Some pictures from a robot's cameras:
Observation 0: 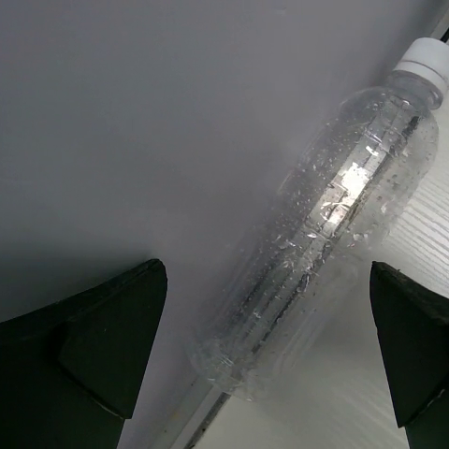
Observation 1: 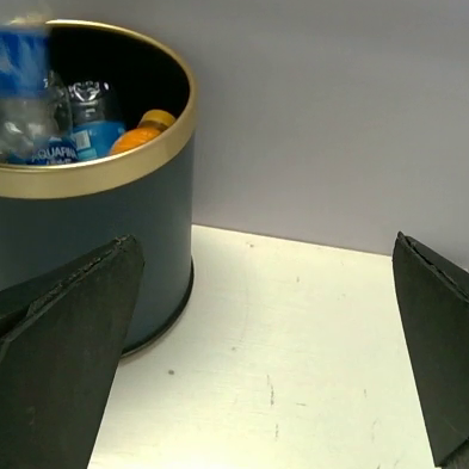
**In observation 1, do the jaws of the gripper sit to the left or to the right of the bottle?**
right

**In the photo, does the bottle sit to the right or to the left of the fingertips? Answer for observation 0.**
right

